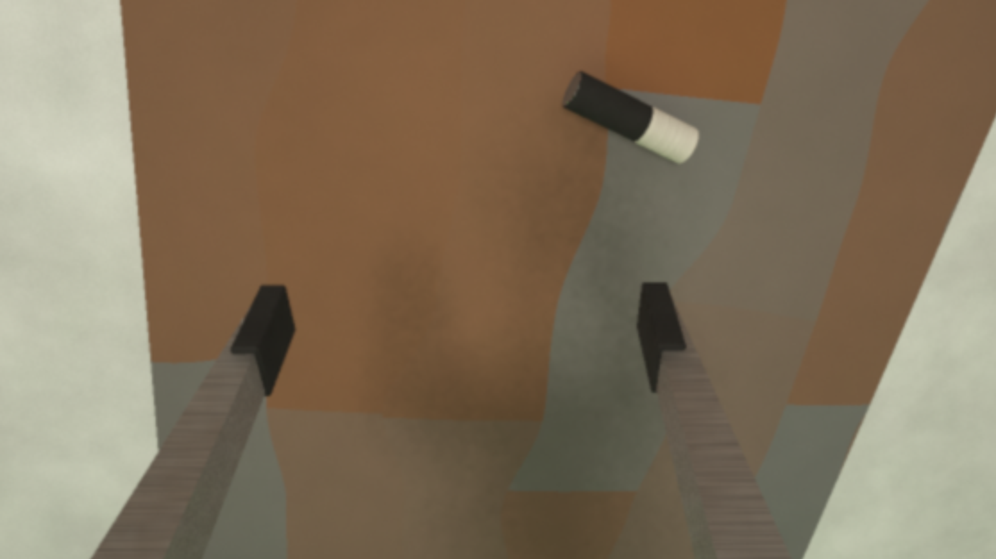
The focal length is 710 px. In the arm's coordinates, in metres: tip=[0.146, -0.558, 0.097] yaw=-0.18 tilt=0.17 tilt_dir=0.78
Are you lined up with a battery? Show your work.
Battery: at (630, 116)
Going straight down, the gripper lands at: (451, 123)
Error right in the picture ≈ 0.063 m
Error up in the picture ≈ 0.004 m
Picture right, in the arm's axes = (cos(yaw), sin(yaw)) = (cos(-0.18), sin(-0.18)) = (0.984, -0.179)
Picture up, in the arm's axes = (-sin(yaw), cos(yaw)) = (0.179, 0.984)
Move = error right · picture right + error up · picture up = 0.063 · (0.984, -0.179) + 0.004 · (0.179, 0.984) = (0.063, -0.007) m
New position = tip + move = (0.146, -0.558) + (0.063, -0.007) = (0.209, -0.565) m
Distance to move = √(0.063² + (-0.007)²) = 0.063 m
Lined up (within 0.02 m)? 0.063 ≥ 0.02, so no
